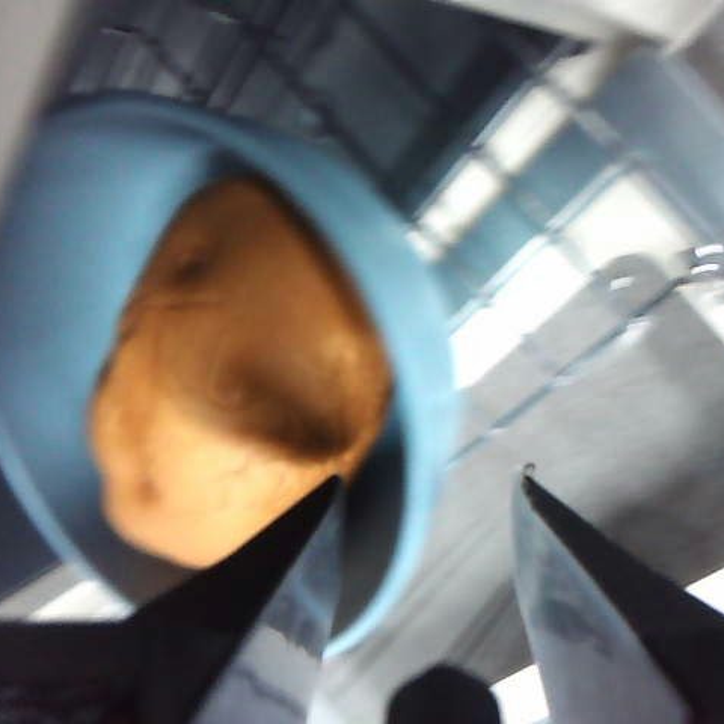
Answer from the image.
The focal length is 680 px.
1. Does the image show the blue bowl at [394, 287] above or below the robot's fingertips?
The blue bowl at [394, 287] appears above the robot's fingertips in the image.
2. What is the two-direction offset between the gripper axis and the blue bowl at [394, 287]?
Needs 7 millimeters to the left and 40 millimeters up to point at the blue bowl at [394, 287].
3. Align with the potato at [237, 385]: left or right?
Left, as far as I can tell.
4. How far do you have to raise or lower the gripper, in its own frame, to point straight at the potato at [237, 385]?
Looks like 19 millimeters up.
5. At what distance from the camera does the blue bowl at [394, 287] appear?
The depth is 124 millimeters.
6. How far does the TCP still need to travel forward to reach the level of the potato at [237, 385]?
Estimated 9 millimeters.
